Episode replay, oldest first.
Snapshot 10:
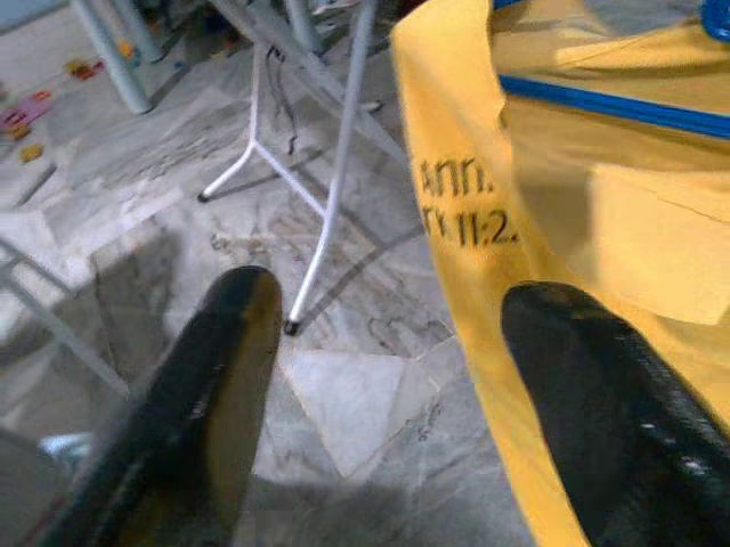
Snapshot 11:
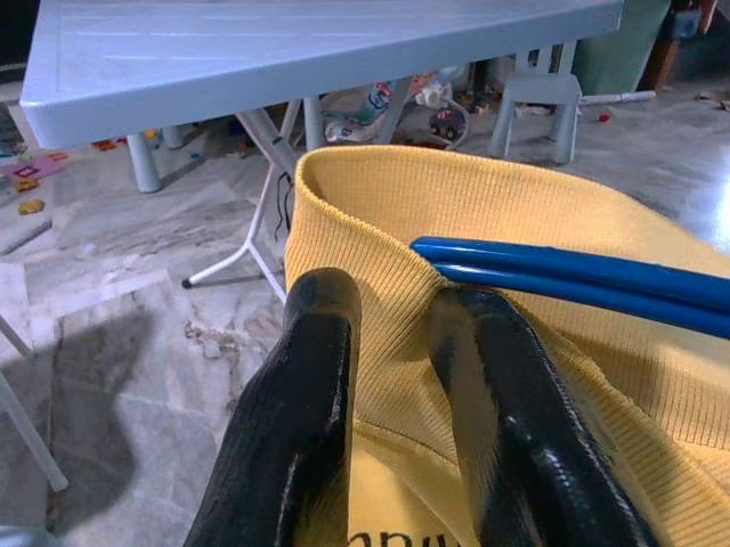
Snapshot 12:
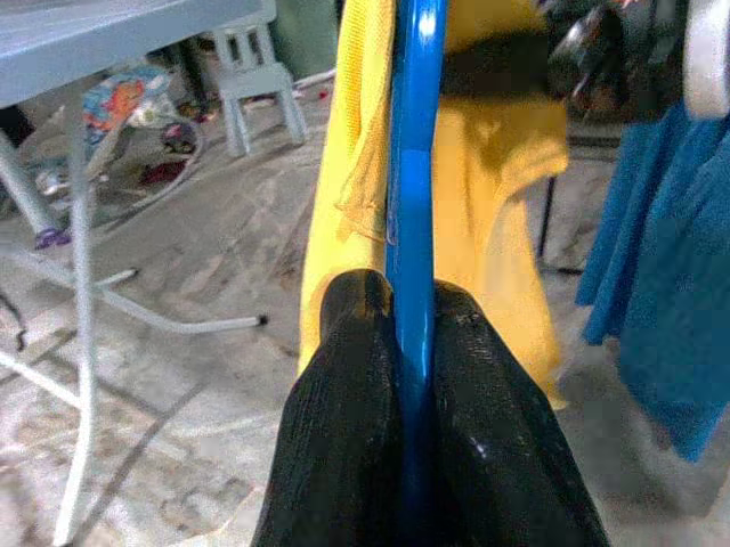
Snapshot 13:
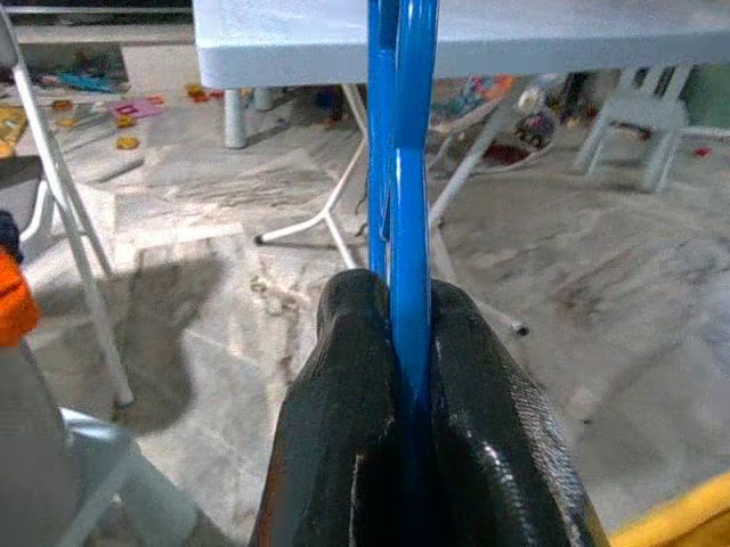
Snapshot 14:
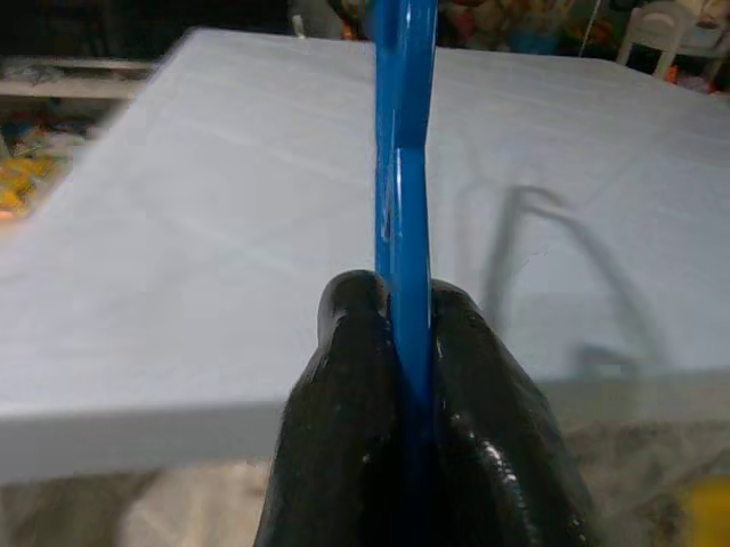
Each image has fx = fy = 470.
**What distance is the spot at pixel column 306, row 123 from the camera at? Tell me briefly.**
Estimated at 37.6 cm.

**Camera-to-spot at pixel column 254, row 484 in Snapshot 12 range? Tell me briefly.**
Close to 82.4 cm.

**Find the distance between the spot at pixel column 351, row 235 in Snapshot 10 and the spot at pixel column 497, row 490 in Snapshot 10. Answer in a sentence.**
I'd say 59.7 cm.

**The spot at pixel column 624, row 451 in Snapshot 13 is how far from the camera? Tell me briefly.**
Approximately 90.7 cm.

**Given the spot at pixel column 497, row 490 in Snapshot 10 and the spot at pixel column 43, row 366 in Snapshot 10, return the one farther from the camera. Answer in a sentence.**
That's the spot at pixel column 43, row 366 in Snapshot 10.

